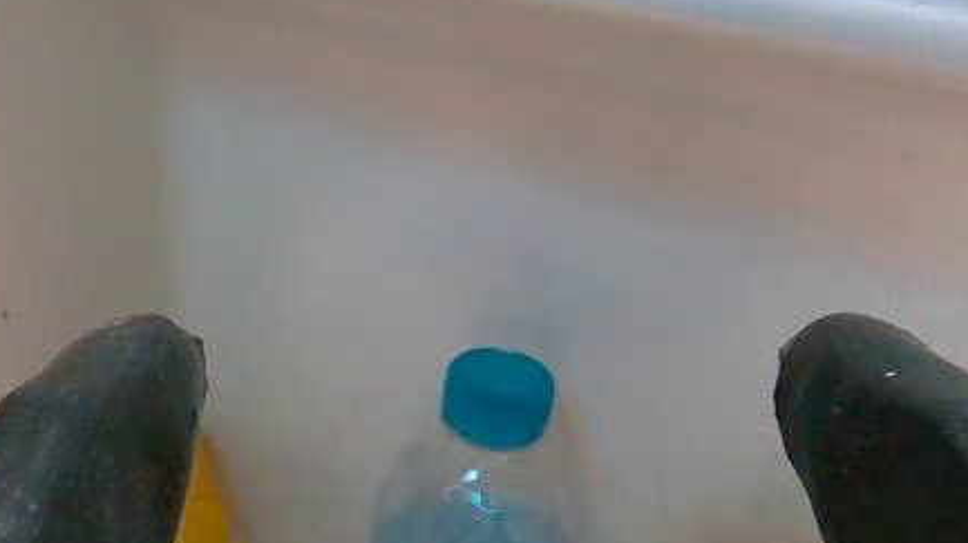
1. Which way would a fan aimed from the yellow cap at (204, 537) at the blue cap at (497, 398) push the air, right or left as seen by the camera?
Right.
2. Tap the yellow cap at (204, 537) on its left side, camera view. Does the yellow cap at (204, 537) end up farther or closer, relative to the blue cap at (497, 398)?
Closer.
